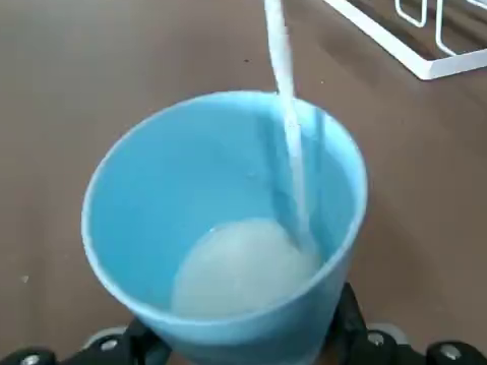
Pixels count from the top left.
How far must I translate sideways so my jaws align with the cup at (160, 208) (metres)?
left 0.03
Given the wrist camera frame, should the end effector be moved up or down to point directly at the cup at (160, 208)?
up
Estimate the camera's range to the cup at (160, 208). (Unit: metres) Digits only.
0.13
